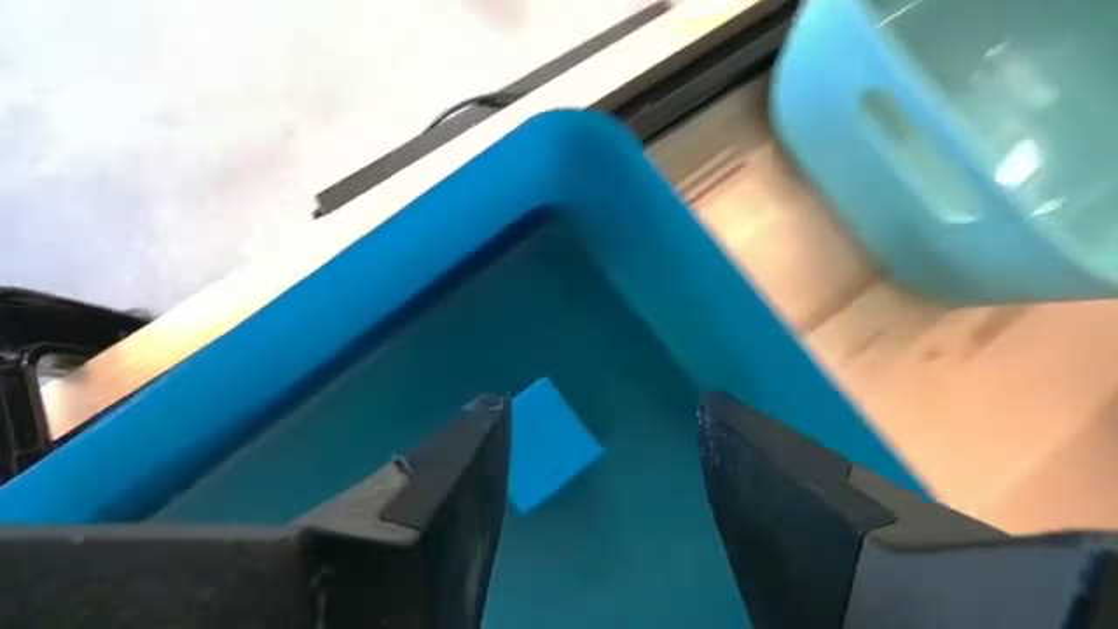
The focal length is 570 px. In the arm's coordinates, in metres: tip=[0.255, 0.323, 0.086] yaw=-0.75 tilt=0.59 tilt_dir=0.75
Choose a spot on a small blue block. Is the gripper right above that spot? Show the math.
Small blue block: pixel (551, 448)
Spot straight below the gripper: (586, 432)
Gap right in the picture ≈ -0.011 m
Gap up in the picture ≈ -0.005 m
Picture right, in the arm's axes = (cos(yaw), sin(yaw)) = (cos(-0.75), sin(-0.75)) = (0.732, -0.682)
Picture up, in the arm's axes = (-sin(yaw), cos(yaw)) = (0.682, 0.732)
Move = gap right · picture right + gap up · picture up = -0.011 · (0.732, -0.682) + (-0.005) · (0.682, 0.732) = (-0.011, 0.004) m
Goal = tip + move = (0.255, 0.323) + (-0.011, 0.004) = (0.244, 0.327) m
Distance to move = √((-0.011)² + 0.004²) = 0.012 m
Lined up (within 0.02 m)? 0.012 < 0.02, so yes
